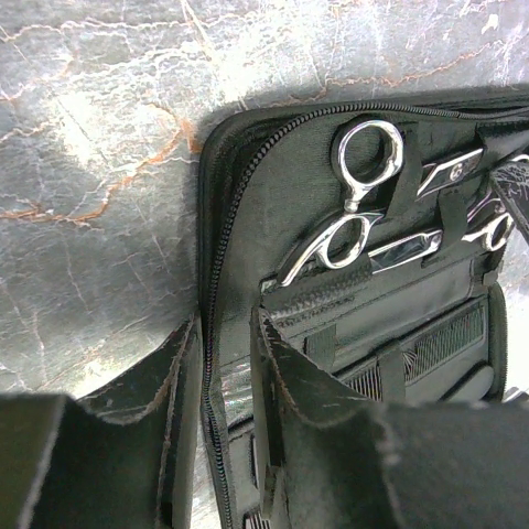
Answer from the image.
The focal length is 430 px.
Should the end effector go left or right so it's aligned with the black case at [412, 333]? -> Right
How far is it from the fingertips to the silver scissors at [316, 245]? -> 4.3 cm
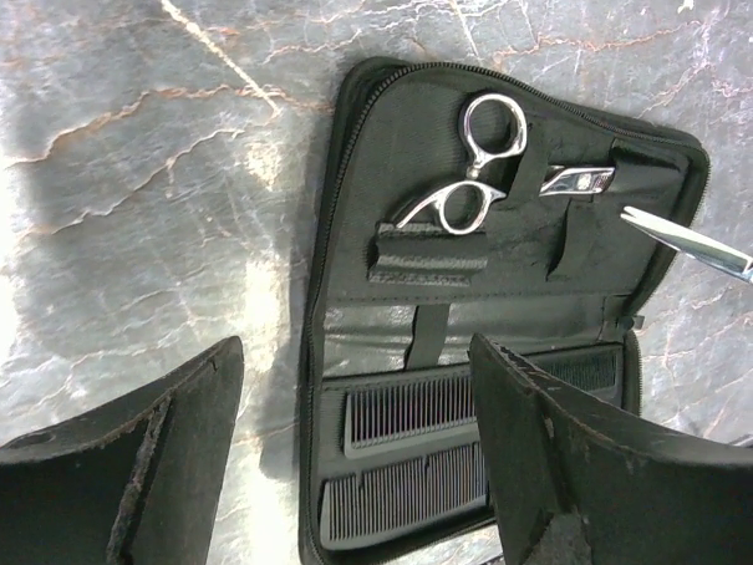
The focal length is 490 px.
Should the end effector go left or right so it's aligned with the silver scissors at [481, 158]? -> Right
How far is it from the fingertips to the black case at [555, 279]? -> 14.2 cm
